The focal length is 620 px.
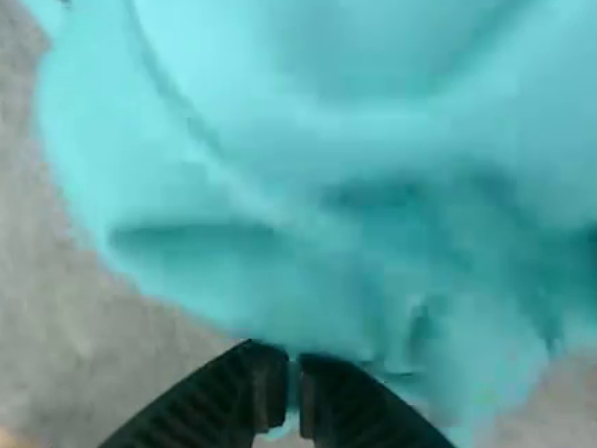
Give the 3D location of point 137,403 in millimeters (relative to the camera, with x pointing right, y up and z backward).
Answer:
(-49, -54, -189)

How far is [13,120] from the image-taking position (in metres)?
0.149

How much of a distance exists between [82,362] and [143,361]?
0.019 m

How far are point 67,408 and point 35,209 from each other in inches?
2.76

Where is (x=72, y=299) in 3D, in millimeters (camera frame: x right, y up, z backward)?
(-61, -21, -173)

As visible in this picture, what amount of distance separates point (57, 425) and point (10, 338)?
0.114 ft

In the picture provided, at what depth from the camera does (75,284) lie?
0.170 metres

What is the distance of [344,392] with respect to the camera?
0.374 ft

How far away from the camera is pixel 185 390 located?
0.111 m

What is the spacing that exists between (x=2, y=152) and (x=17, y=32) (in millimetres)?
31

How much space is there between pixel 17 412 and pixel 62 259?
0.065m

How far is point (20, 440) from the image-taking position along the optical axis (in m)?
0.208

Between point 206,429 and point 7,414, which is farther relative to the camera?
point 7,414

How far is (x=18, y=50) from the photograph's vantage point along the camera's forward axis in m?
0.140

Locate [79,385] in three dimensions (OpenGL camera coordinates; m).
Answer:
(-0.066, -0.048, -0.189)

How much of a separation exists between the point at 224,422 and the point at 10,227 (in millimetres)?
92

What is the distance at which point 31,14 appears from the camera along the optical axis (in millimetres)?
135

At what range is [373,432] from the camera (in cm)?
10.1

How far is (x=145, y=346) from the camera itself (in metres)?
0.177
